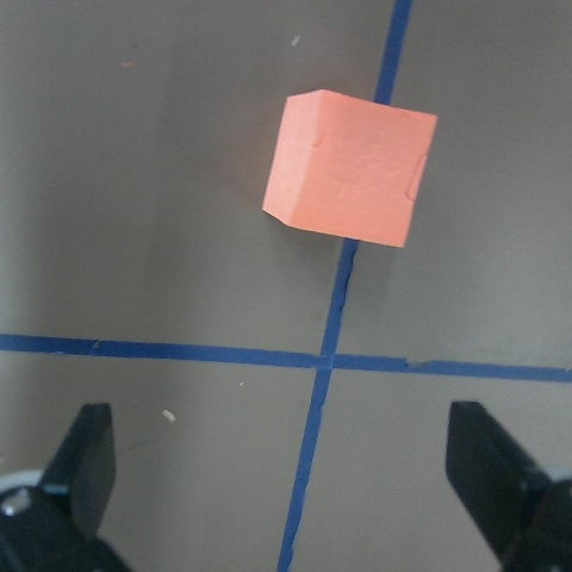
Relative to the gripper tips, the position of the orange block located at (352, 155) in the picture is higher.
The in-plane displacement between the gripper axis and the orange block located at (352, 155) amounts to 3.8 cm to the right and 7.6 cm up.
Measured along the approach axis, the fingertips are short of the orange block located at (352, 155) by 11.8 cm.
